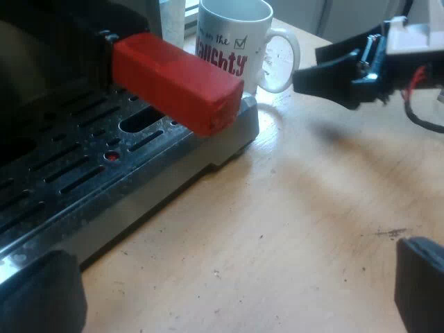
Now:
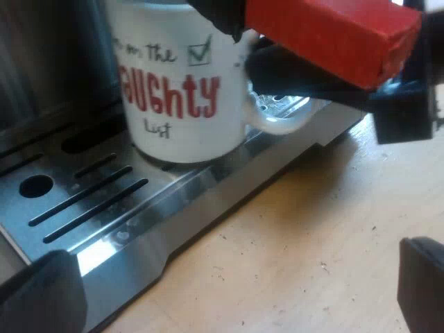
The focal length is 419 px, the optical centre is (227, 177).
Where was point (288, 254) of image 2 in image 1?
[185, 265]
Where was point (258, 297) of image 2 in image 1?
[156, 306]
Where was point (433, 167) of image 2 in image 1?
[314, 181]
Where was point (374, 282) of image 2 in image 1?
[259, 285]
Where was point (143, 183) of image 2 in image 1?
[42, 206]
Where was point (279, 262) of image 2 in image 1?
[176, 273]
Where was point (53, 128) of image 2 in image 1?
out of view
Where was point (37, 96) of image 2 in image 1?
out of view
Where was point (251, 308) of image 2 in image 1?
[149, 317]
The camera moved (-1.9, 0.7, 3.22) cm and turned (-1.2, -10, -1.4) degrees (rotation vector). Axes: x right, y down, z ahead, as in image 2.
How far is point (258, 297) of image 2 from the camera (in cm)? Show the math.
In image 1: (156, 306)
Lens distortion: small
Without the rotation = (156, 306) rotated by (1.2, 10, 1.4) degrees = (227, 294)
Disparity in x = 227 - 258 = -31 px
Pixels from centre = 227 - 227 = 0 px
Depth = (focal length · move right - pixels from centre · move ahead) / disparity = (419 · (-1.9) - 0 · 3.22) / (-31) = (-796.1 - 0) / (-31) = -796.1 / (-31) = 25.7 cm
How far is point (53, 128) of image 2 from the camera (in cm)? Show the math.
In image 1: out of view, so can't triangulate
Estimated depth ≈ 28.4 cm
